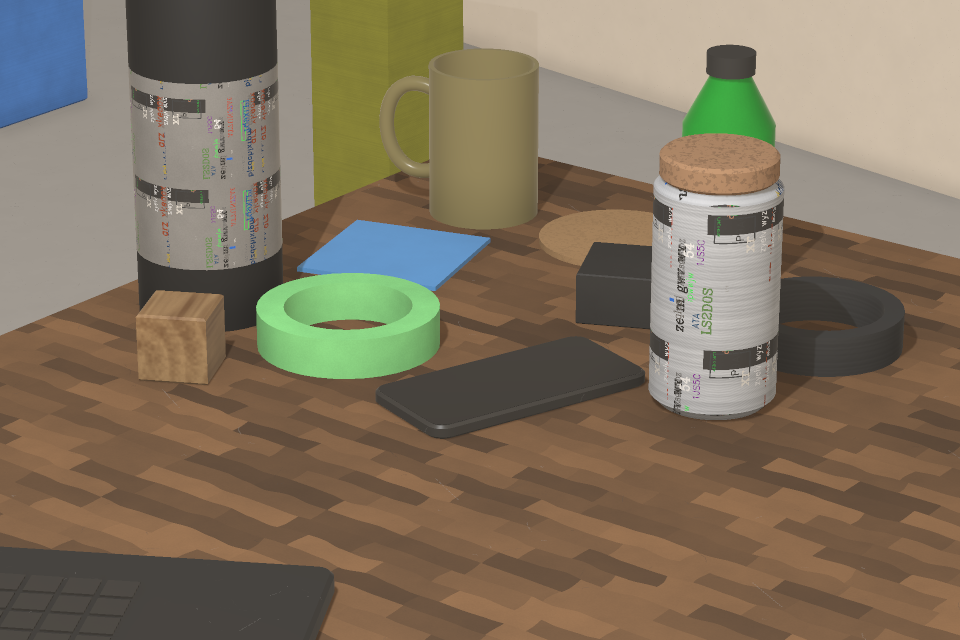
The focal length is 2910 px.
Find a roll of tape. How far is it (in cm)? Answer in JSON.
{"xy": [838, 345], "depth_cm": 166.9}
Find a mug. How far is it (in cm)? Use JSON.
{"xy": [475, 137], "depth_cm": 188.2}
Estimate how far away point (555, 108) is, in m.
5.037
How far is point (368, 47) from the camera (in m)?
3.519
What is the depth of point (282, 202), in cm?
458.3
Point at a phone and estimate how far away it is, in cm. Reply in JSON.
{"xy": [509, 386], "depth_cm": 164.1}
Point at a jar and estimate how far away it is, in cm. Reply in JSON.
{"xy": [716, 276], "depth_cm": 158.0}
